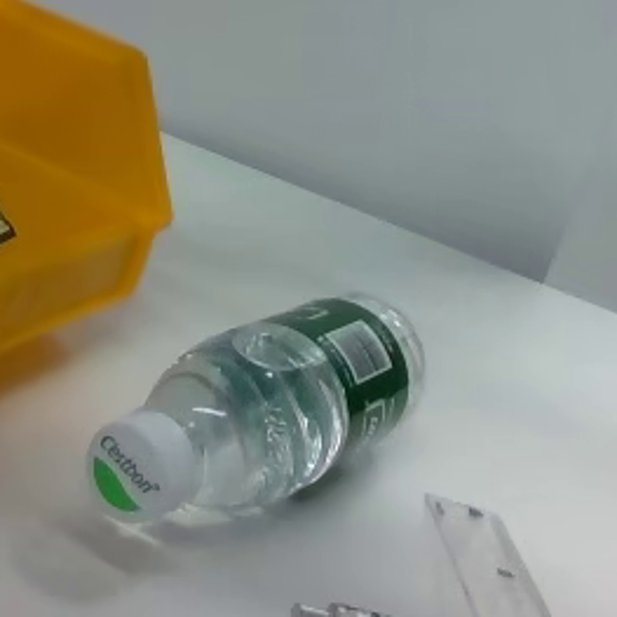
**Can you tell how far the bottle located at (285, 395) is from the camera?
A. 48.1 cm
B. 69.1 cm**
A.

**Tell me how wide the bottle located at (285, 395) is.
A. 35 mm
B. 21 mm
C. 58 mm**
C.

